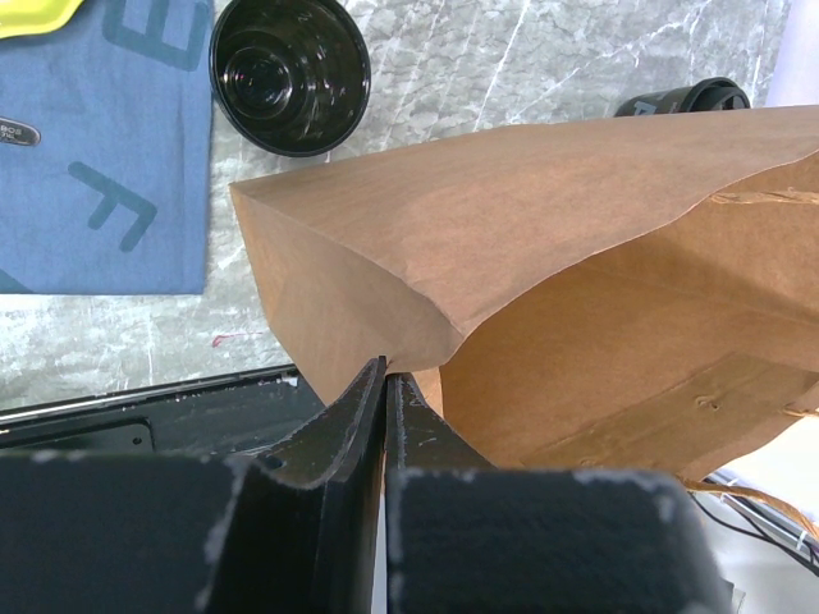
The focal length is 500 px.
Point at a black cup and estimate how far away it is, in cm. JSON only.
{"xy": [712, 95], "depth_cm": 44.1}
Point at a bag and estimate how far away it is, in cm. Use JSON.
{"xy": [604, 282], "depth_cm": 35.8}
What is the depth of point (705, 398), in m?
0.249
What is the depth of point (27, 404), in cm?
34.9
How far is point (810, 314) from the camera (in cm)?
27.7
